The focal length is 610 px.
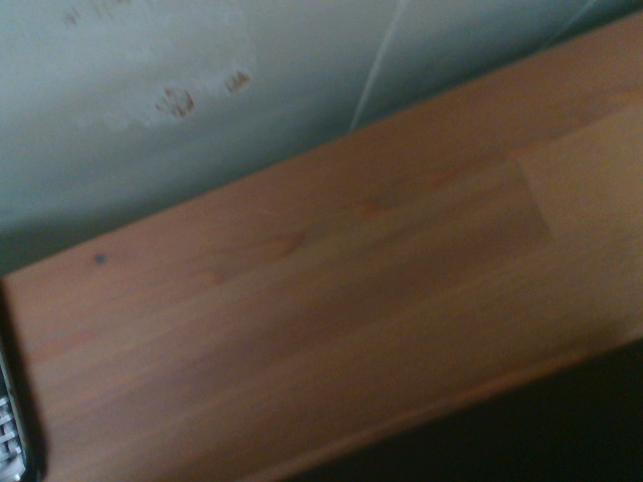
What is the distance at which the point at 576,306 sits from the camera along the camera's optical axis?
324mm

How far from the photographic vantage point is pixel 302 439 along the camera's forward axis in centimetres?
30.5

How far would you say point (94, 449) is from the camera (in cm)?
29.7

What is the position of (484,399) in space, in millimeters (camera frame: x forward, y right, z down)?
(314, 83, 84)

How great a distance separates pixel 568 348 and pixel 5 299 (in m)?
0.28

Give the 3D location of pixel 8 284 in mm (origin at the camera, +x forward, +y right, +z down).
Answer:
(302, -154, 24)

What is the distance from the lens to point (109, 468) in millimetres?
296

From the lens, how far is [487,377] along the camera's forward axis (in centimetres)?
31.5

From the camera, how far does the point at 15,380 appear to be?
11.66 inches

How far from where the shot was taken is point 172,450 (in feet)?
0.98

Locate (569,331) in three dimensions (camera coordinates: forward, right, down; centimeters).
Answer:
(32.2, 12.9, 5.1)

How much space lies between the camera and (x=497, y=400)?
1.032ft

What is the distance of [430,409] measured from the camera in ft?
1.02
